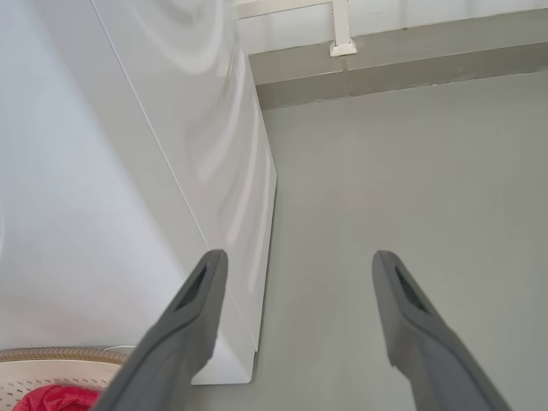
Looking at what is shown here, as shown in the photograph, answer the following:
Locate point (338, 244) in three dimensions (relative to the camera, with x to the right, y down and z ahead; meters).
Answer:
(0.100, 0.061, 0.567)

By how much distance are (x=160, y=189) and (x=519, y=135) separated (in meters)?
0.674

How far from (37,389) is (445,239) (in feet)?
1.774

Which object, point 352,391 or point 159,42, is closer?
point 159,42

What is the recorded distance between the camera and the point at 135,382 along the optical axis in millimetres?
61

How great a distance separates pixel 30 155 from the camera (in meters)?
0.213

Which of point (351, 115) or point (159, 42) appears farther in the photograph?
point (351, 115)

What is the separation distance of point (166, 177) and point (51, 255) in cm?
10.7

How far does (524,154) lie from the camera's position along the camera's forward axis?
2.030ft

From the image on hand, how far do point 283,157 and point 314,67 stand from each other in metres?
0.273

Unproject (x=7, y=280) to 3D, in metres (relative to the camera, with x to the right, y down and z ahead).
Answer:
(-0.220, 0.062, 0.304)

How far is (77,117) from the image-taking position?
19.4cm

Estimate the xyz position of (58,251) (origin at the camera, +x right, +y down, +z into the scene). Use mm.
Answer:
(-159, 34, 272)

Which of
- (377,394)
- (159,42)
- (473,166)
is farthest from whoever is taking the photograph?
(473,166)

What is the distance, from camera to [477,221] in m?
0.539

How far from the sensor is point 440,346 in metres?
0.071

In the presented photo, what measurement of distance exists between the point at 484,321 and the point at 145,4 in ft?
1.563

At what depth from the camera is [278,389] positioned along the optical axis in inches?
16.94

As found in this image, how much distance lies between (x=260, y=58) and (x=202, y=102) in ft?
2.327

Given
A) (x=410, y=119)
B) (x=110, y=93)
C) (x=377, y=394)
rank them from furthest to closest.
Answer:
1. (x=410, y=119)
2. (x=377, y=394)
3. (x=110, y=93)

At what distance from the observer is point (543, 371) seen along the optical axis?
0.377 meters

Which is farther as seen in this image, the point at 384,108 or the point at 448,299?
the point at 384,108

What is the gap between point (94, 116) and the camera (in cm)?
19.6
